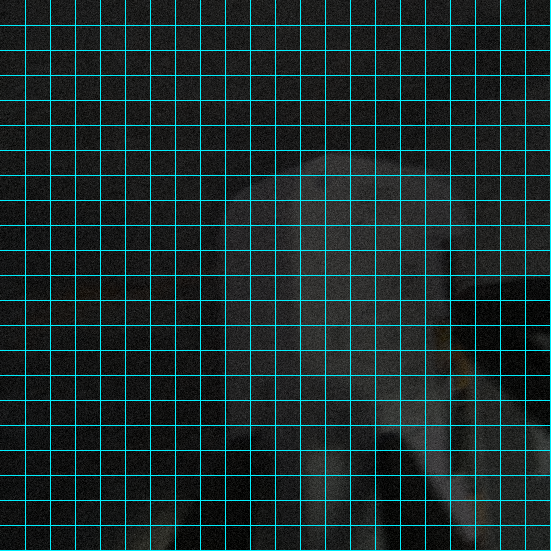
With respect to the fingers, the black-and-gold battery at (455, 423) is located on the right.
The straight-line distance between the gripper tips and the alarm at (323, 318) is 1.3 in.
